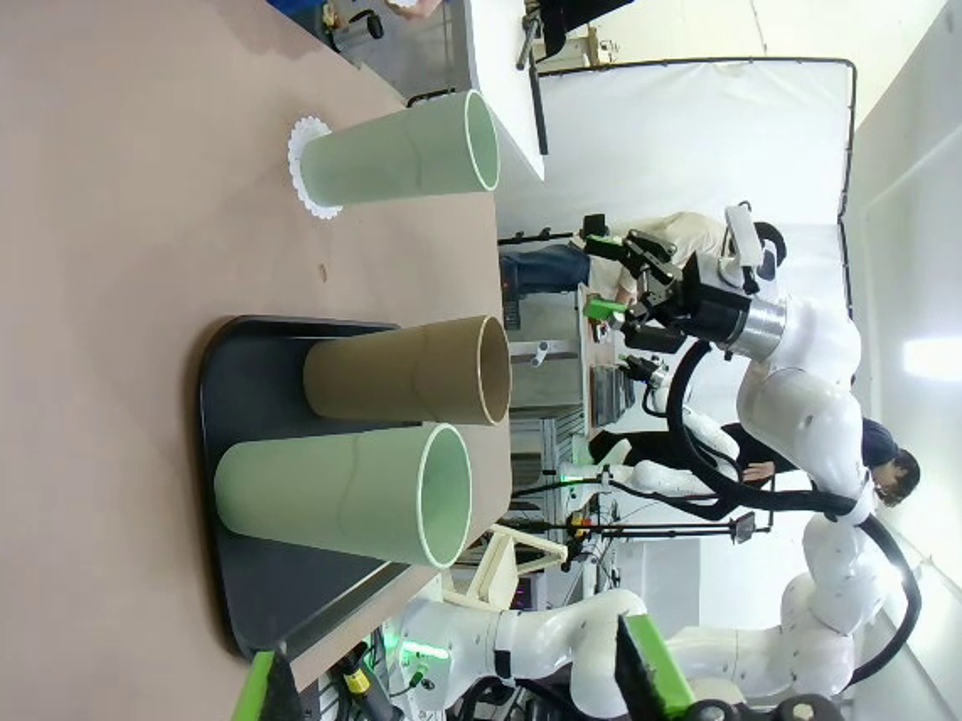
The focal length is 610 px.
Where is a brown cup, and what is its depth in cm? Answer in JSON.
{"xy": [413, 369], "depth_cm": 43.1}
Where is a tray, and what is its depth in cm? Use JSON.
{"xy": [226, 438], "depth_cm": 39.4}
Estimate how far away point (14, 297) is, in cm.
23.3
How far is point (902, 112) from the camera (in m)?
2.624
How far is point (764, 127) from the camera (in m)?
2.458
